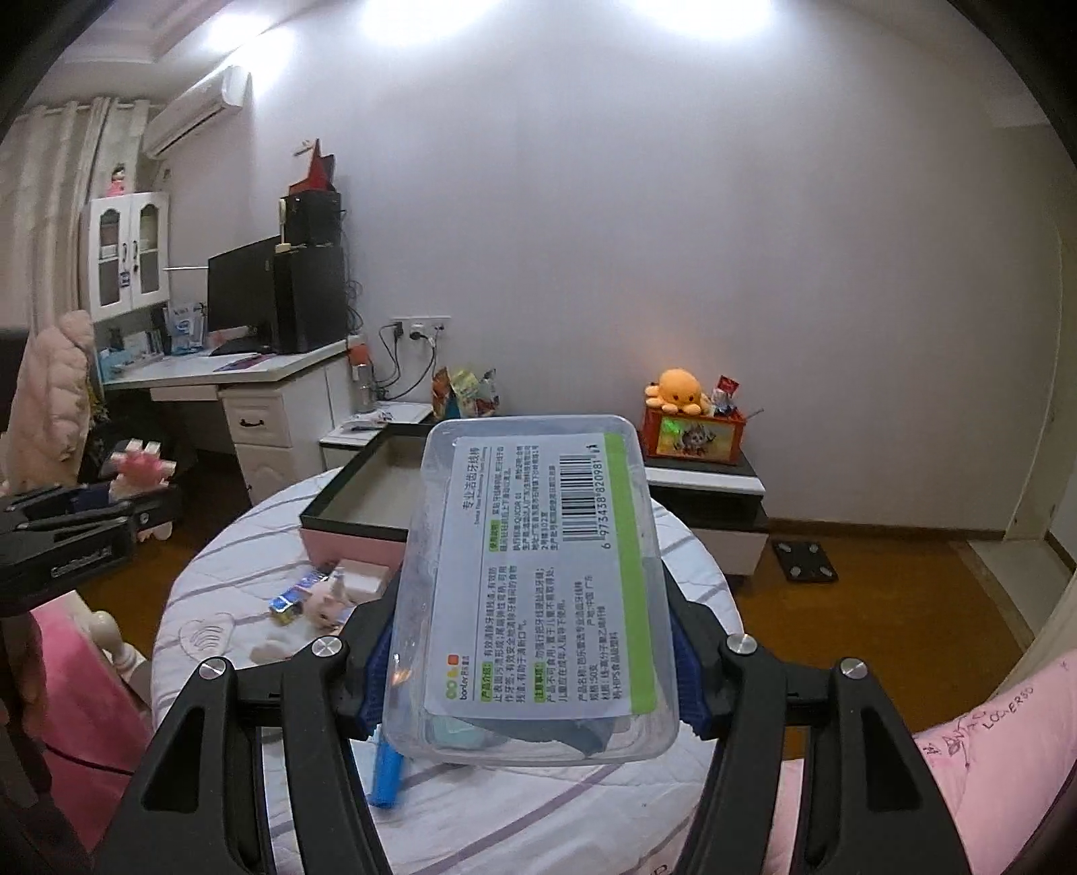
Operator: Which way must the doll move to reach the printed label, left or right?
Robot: right
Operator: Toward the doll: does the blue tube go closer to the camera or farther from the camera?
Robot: farther
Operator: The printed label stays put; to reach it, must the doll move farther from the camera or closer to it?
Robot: closer
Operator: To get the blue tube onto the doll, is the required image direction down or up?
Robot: up
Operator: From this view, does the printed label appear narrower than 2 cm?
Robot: no
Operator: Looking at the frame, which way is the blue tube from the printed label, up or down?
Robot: down
